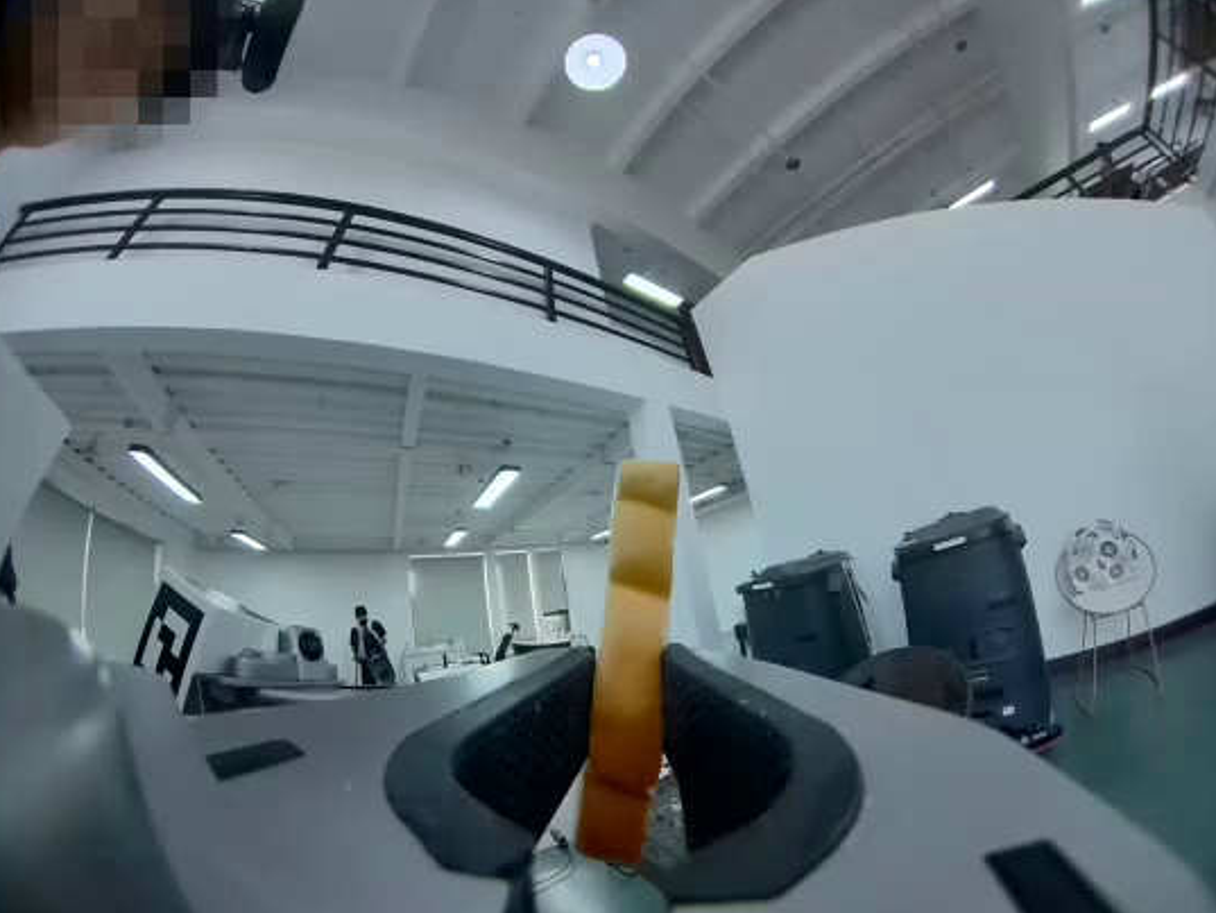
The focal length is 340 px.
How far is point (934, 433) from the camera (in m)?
1.654
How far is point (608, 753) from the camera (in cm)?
9.4
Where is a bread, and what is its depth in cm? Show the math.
Location: (635, 630)
Endpoints: (595, 657), (661, 665)
Apparent span = √((661 - 595)² + (665 - 657)²) = 66 px
Real span ≈ 2.1 cm
Distance = focal length × real span / apparent span = 340 × 2.1 / 66 = 10.8 cm
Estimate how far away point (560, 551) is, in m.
6.143
